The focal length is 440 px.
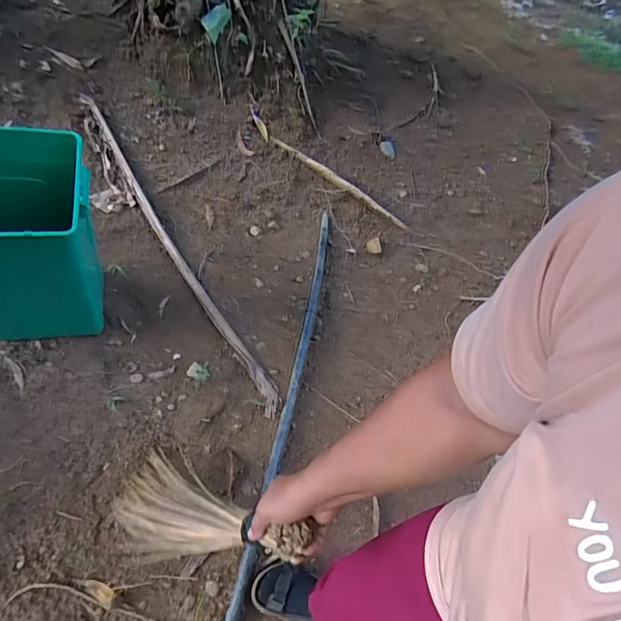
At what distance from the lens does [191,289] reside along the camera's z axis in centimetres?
132.6

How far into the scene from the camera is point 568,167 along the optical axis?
2.191m

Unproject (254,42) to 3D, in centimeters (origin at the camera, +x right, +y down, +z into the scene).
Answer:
(-20.4, -97.9, 161.2)

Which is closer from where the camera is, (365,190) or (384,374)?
(384,374)

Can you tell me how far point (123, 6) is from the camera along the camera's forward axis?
1565mm

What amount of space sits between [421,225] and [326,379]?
76.2cm

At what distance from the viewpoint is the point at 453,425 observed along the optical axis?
36.3 centimetres

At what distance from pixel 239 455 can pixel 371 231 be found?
909 mm

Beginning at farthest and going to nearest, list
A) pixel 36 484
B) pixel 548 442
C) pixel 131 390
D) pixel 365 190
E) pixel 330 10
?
pixel 330 10, pixel 365 190, pixel 131 390, pixel 36 484, pixel 548 442

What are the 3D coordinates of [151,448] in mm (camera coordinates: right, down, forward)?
(-393, 339, 1087)

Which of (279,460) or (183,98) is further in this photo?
(183,98)

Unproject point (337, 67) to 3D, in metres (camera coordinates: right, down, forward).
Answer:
(0.114, -1.026, 1.864)

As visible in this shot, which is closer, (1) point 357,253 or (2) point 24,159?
(2) point 24,159

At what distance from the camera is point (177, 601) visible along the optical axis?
957 mm

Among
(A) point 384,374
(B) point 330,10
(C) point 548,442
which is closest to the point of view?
(C) point 548,442

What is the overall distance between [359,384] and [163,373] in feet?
1.822

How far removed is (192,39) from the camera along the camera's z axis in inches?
60.73

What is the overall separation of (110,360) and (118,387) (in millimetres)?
84

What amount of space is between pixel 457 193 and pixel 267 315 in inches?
41.48

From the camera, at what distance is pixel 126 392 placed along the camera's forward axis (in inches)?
44.42

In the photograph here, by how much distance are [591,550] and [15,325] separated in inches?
47.12

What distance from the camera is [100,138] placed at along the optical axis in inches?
56.79

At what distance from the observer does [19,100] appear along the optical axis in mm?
1461
